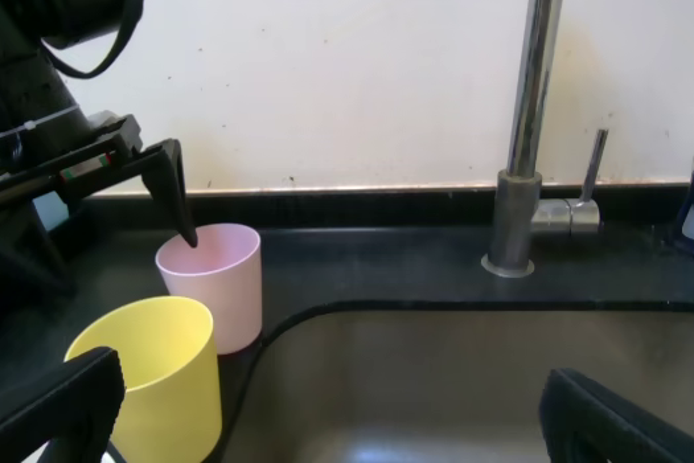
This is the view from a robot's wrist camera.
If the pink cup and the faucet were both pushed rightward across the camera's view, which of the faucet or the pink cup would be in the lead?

the faucet

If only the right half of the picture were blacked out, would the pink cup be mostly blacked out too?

no

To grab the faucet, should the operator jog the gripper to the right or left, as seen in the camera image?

right

